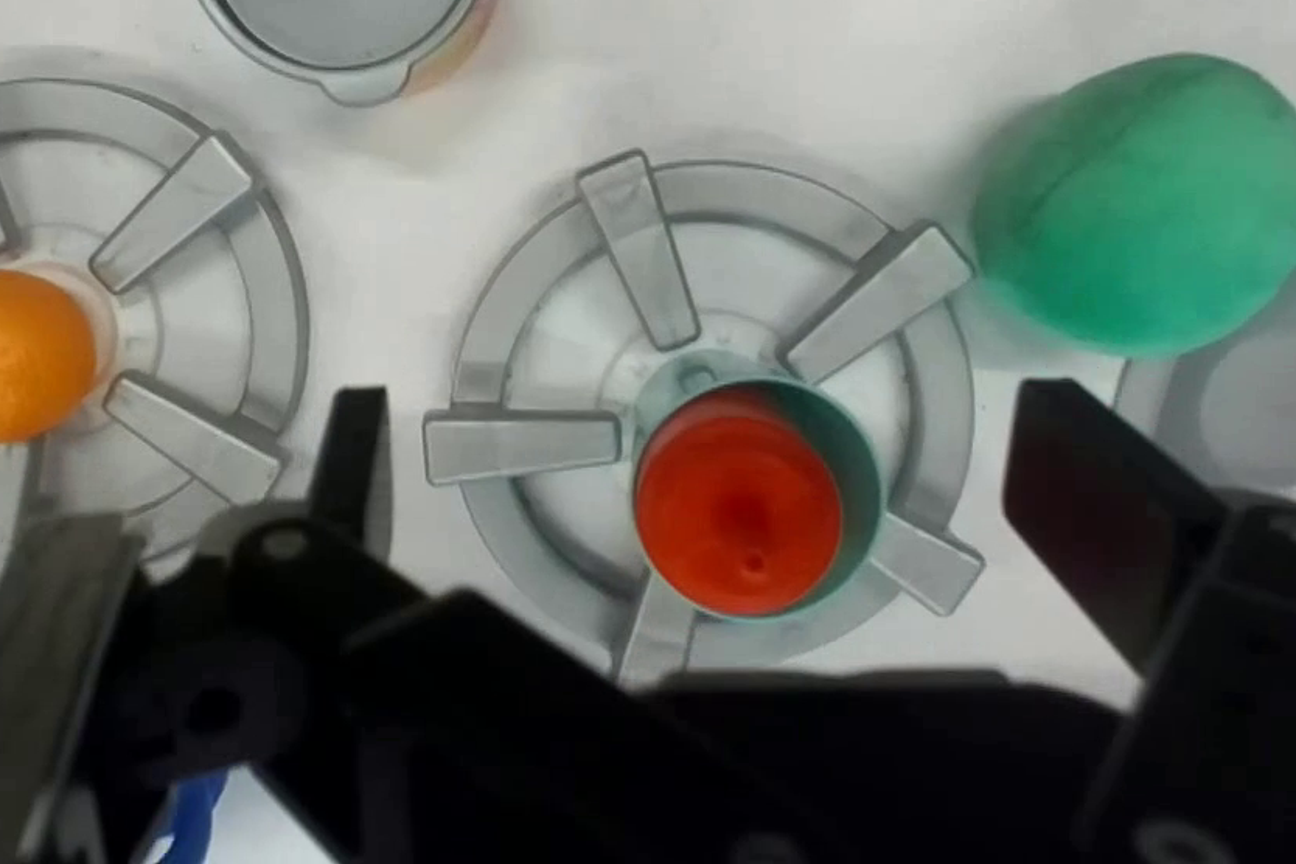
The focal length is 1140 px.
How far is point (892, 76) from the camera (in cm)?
29.6
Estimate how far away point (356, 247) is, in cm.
30.6
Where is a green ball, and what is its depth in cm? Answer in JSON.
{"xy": [1153, 205], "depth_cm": 23.6}
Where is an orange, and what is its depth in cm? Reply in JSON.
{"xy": [0, 353], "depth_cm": 26.7}
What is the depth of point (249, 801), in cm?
32.8
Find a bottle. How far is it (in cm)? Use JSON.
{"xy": [742, 510], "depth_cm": 20.3}
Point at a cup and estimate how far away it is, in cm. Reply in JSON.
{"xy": [857, 468], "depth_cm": 21.6}
